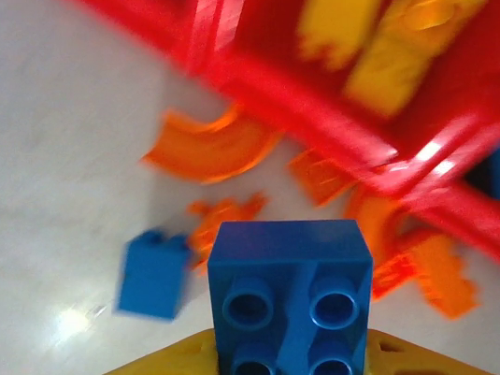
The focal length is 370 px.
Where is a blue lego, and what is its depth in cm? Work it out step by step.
Position in the image: (292, 281)
Opposite edges: (215, 328), (366, 328)
Size in the image = 366 - 215 = 151 px
Physical size ≈ 3.1 cm
Depth = focal length × physical size / size in the image = 370 × 3.1 / 151 = 7.6 cm
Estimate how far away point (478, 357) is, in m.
0.238
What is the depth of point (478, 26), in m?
0.179
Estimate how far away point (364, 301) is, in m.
0.074
